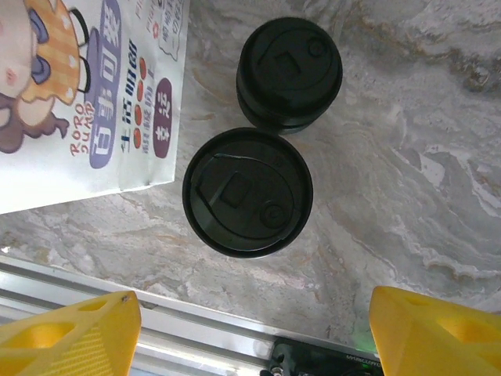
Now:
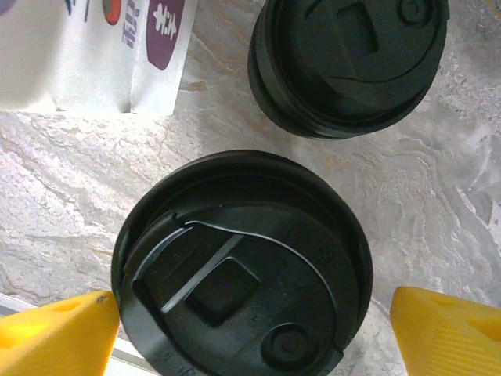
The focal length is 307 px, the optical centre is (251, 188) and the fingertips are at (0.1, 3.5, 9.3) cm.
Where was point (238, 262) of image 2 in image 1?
[241, 173]
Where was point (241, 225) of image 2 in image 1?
[238, 154]
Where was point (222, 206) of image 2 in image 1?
[229, 145]
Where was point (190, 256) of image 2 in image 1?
[218, 174]
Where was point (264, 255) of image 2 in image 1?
[251, 168]
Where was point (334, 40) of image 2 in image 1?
[276, 72]
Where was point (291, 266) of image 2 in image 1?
[264, 171]
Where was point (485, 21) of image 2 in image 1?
[376, 44]
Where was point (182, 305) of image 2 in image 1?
[218, 199]
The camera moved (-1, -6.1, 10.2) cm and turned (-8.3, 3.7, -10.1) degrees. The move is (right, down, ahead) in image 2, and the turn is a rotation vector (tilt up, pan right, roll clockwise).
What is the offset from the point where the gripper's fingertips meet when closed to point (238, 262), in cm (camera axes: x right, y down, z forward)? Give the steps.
Same point in image 1: (241, 173)
Lens distortion: small
Without the rotation = (241, 173) rotated by (8.3, -3.7, 10.1) degrees = (228, 125)
Parallax in y = 125 - 262 = -137 px
Pixels from centre = 125 - 188 = -63 px
Depth = (focal length * move down - pixels from centre * move ahead) / parallax = (307 * (-6.1) - (-63) * 10.2) / (-137) = (-1872.7 - (-642.6)) / (-137) = -1230.1 / (-137) = 9.0 cm
Right of the camera = (x - centre x) * depth / focal length = (238 - 251) * 9.0 / 307 = -0.4 cm
Down from the camera = (y - centre y) * depth / focal length = (262 - 188) * 9.0 / 307 = 2.2 cm
Offset = (right, down, depth) - fingertips = (-0.4, 2.2, 9.0) - (0.1, 3.5, 9.3) = (-0.5, -1.3, -0.3) cm
Is that point where the fingertips would close? maybe
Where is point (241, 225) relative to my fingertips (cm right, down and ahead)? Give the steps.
Same point in image 1: (238, 154)
Lens distortion: small
Without the rotation = (238, 154) rotated by (8.3, -3.7, 10.1) degrees = (228, 104)
Parallax in y = 104 - 225 = -121 px
Pixels from centre = 104 - 188 = -84 px
Depth = (focal length * move down - pixels from centre * move ahead) / parallax = (307 * (-6.1) - (-84) * 10.2) / (-121) = (-1872.7 - (-856.8)) / (-121) = -1015.9 / (-121) = 8.4 cm
Right of the camera = (x - centre x) * depth / focal length = (241 - 251) * 8.4 / 307 = -0.3 cm
Down from the camera = (y - centre y) * depth / focal length = (225 - 188) * 8.4 / 307 = 1.0 cm
Offset = (right, down, depth) - fingertips = (-0.3, 1.0, 8.4) - (0.1, 3.5, 9.3) = (-0.4, -2.5, -0.9) cm
Is that point where the fingertips would close? no
